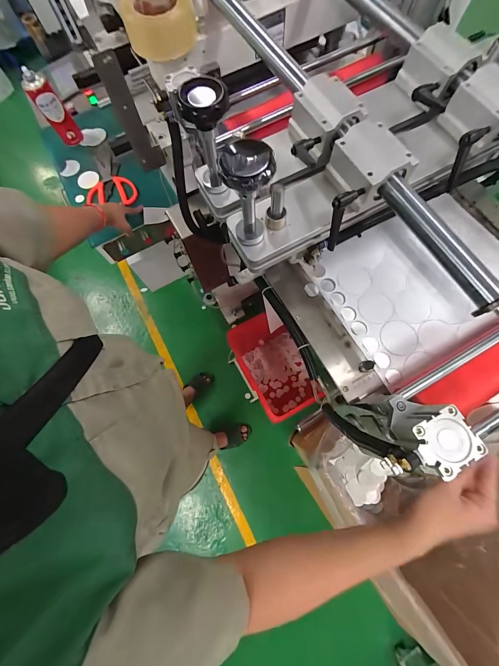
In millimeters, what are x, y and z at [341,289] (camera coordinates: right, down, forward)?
(176, -83, 517)

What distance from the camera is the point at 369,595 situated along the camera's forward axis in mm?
1336

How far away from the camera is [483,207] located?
21.91 inches

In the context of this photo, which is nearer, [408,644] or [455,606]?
[455,606]

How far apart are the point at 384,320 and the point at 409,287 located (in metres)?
0.096

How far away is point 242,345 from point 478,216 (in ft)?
3.175

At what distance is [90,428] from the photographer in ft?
0.859

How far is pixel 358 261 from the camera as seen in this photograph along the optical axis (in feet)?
1.772

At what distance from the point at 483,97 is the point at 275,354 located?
1158 mm

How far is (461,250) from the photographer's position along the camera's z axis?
302mm

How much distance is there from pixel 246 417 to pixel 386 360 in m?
1.027

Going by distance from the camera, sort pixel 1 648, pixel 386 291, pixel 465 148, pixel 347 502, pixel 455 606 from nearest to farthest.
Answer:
pixel 1 648 < pixel 465 148 < pixel 386 291 < pixel 347 502 < pixel 455 606

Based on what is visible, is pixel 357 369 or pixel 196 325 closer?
pixel 357 369

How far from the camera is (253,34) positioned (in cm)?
41.5

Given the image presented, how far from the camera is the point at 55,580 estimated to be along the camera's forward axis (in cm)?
17.3

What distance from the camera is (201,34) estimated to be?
49.7 centimetres

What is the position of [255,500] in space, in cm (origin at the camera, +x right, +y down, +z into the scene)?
(2.7, 79.3, 127.8)

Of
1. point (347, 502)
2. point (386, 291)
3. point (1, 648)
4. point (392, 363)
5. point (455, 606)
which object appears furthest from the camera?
point (455, 606)

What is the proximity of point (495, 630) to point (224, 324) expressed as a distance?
136.8 centimetres

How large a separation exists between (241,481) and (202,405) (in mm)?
429

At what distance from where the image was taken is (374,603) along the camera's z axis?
131.8 cm

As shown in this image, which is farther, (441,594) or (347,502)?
(441,594)

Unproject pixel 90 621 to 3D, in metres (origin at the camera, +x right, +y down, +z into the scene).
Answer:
(-0.101, 0.183, 0.171)
